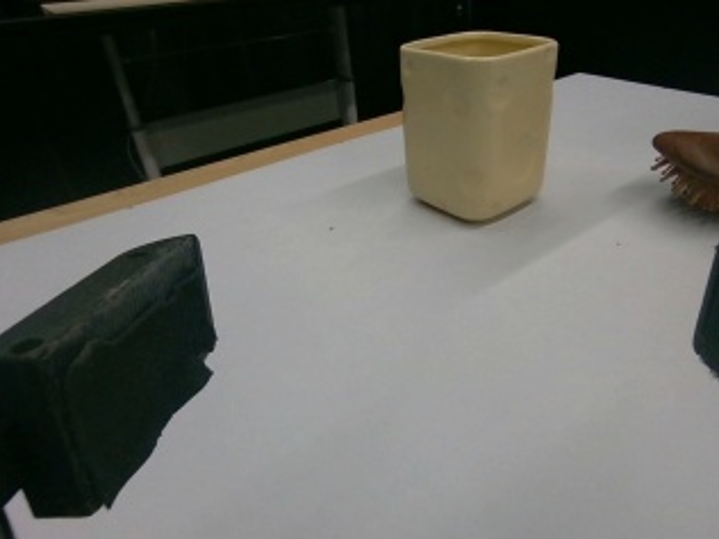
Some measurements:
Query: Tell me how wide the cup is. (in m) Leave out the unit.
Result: 0.099
